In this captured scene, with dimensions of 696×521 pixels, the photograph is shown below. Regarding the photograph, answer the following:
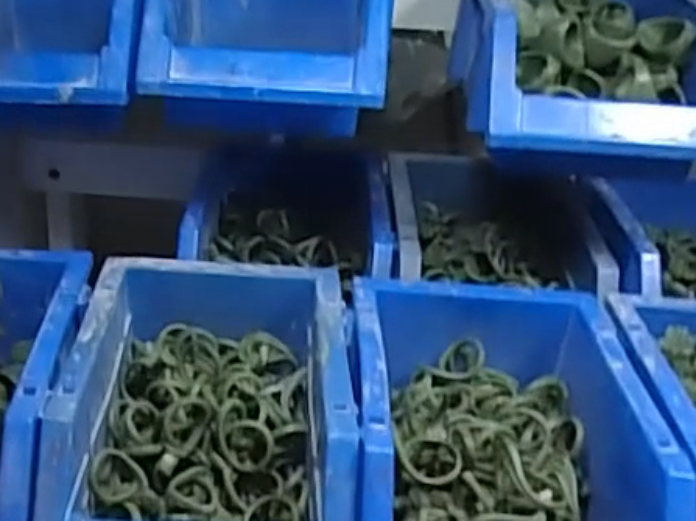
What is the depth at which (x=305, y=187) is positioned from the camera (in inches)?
24.62

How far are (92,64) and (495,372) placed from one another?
260 millimetres

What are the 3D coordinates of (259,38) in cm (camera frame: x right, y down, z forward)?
(-6.0, -14.7, 58.8)

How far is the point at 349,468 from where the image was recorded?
1.109 feet

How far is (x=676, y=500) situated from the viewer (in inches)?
13.57

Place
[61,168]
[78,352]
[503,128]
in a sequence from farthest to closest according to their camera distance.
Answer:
[61,168] → [503,128] → [78,352]

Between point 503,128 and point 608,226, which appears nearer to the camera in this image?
point 503,128

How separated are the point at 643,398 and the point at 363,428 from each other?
123mm

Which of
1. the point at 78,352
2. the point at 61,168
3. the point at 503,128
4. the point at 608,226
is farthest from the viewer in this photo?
the point at 61,168

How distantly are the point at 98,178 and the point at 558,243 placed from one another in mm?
325

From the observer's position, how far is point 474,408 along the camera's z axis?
43.4cm

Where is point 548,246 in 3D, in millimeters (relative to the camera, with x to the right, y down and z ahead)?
(123, -8, 577)

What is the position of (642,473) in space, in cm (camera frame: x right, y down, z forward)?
(11.5, 8.6, 36.8)

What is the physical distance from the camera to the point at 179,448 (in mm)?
380

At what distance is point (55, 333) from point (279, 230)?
0.208 m

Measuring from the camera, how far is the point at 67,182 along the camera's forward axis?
0.630 metres

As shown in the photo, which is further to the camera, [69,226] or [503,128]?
[69,226]

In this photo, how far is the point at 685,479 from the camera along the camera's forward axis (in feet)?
1.134

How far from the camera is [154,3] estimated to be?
43.7cm

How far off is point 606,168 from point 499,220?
9.2 cm

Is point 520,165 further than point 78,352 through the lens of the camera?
Yes

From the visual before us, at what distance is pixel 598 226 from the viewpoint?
56.8cm

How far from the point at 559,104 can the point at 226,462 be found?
24.6cm
